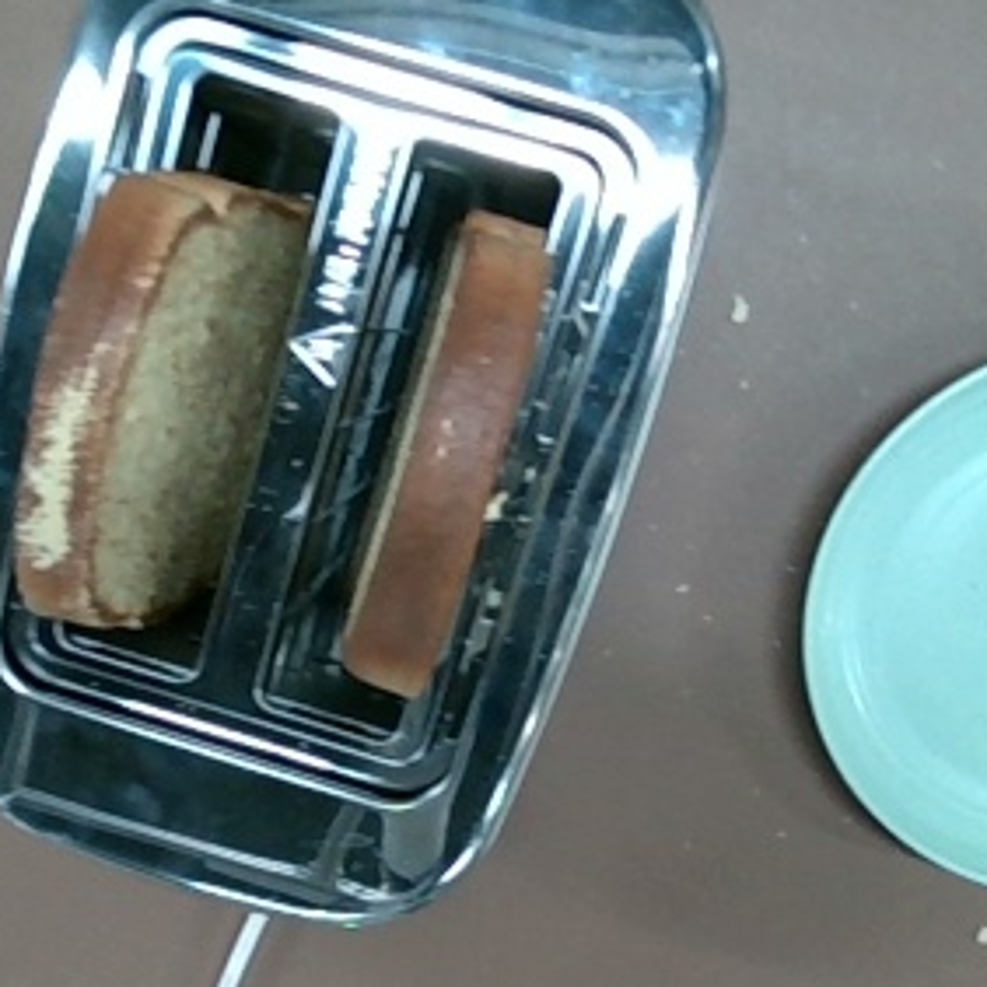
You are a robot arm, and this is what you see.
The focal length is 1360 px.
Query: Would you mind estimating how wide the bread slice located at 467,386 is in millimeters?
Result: 21mm
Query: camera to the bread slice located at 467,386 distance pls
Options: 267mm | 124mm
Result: 267mm
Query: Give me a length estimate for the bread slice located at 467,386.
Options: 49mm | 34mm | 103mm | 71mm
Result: 103mm
